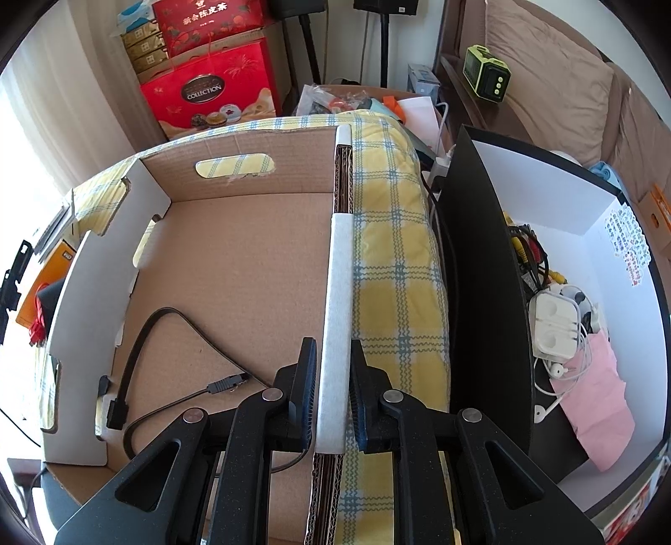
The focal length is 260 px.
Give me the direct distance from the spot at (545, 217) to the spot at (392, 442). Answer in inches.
13.9 inches
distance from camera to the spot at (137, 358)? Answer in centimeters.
14.0 centimeters
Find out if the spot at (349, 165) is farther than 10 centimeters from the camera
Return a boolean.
True
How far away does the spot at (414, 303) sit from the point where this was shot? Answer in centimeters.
15.2 centimeters
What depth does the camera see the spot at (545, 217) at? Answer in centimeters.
24.9 centimeters
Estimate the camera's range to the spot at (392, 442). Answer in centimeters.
6.3 centimeters
